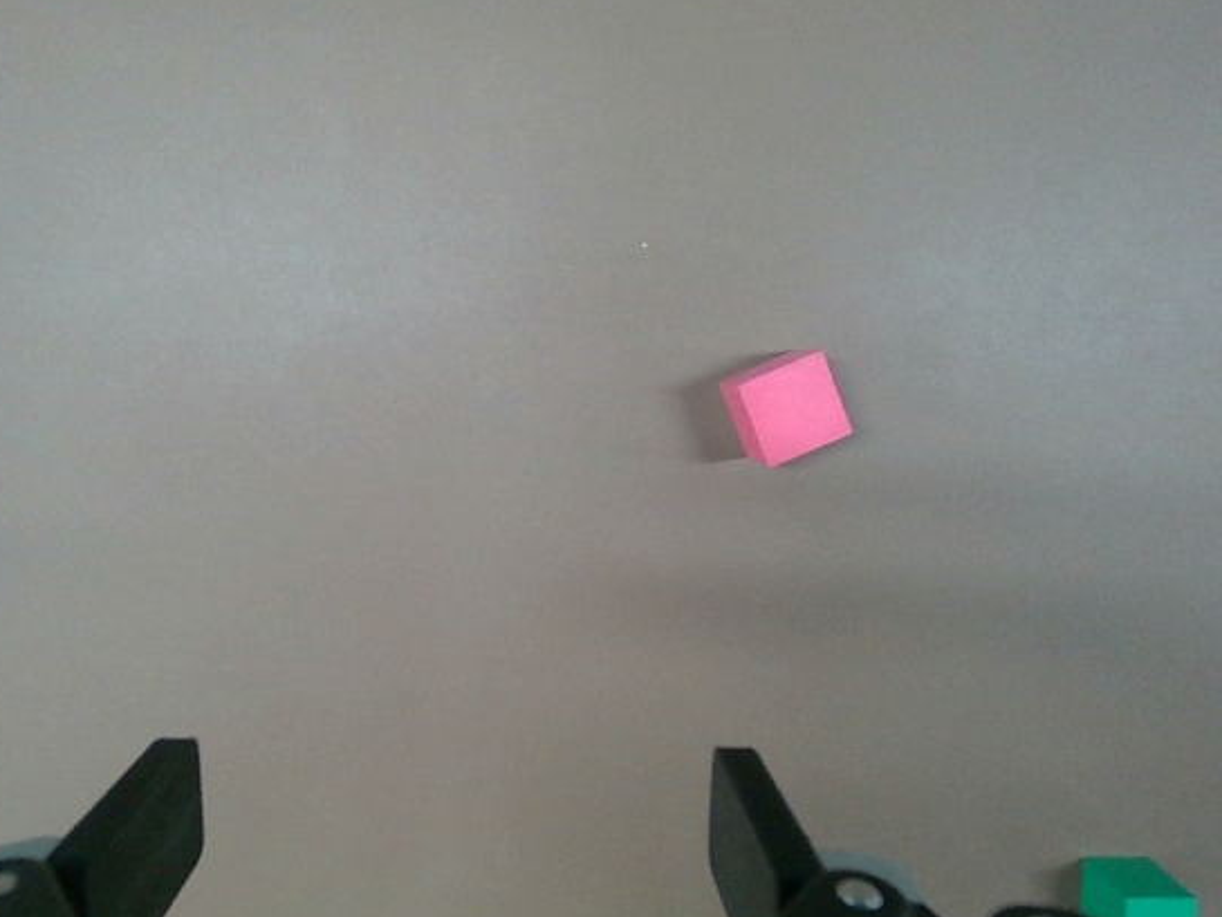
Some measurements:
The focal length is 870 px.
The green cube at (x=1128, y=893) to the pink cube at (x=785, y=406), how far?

0.444 m

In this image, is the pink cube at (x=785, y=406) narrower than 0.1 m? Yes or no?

yes

